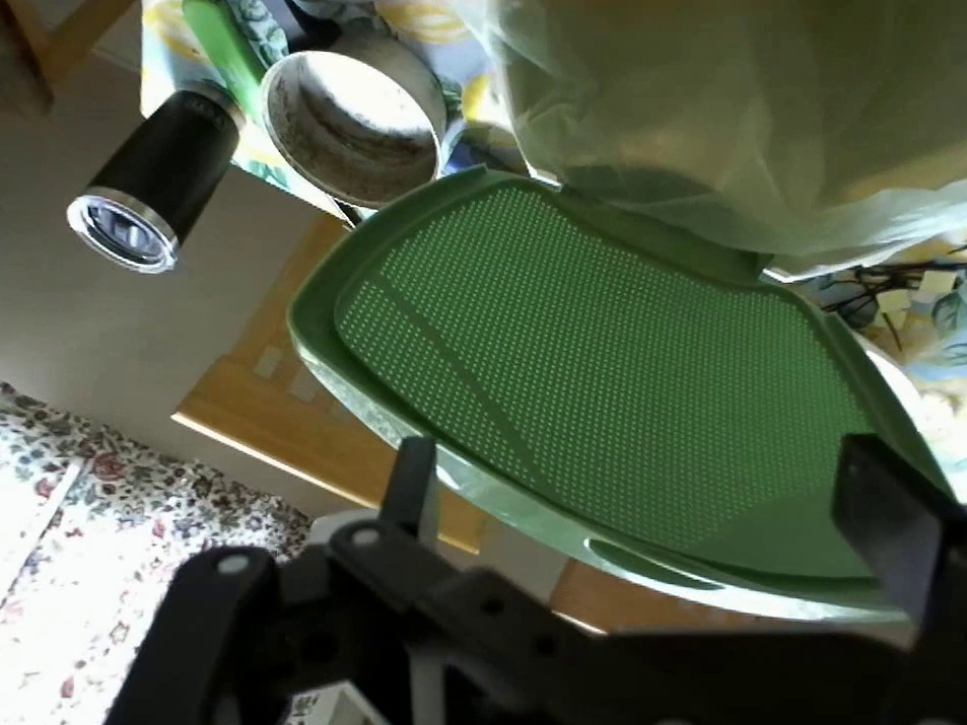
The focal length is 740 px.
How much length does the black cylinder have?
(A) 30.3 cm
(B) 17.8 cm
(B)
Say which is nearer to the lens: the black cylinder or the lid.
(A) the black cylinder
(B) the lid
(B)
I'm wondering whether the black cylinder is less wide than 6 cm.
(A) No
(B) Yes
(A)
